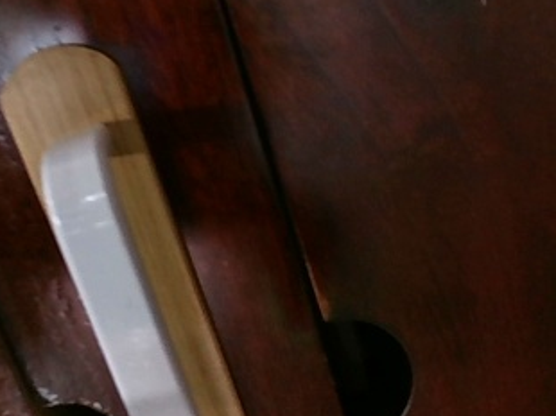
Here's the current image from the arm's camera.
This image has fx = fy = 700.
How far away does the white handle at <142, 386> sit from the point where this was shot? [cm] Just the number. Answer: 15.1
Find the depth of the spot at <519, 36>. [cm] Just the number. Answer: 17.3
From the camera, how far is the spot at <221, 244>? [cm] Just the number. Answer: 17.8
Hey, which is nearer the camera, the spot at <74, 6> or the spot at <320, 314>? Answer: spot at <74, 6>
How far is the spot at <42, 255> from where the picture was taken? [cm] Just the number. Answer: 17.3
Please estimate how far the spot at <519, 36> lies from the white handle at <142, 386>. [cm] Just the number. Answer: 12.1
